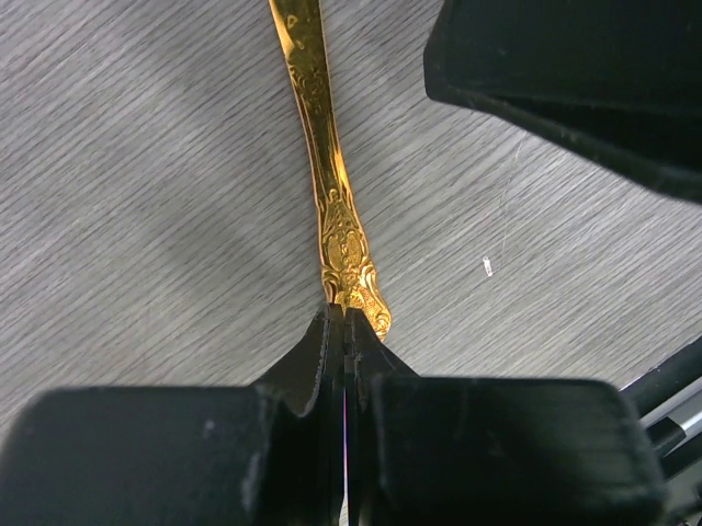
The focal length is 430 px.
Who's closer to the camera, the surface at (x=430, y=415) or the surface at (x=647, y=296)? the surface at (x=430, y=415)
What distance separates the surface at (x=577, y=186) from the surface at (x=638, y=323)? 0.075 m
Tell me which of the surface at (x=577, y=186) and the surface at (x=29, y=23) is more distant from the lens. the surface at (x=577, y=186)
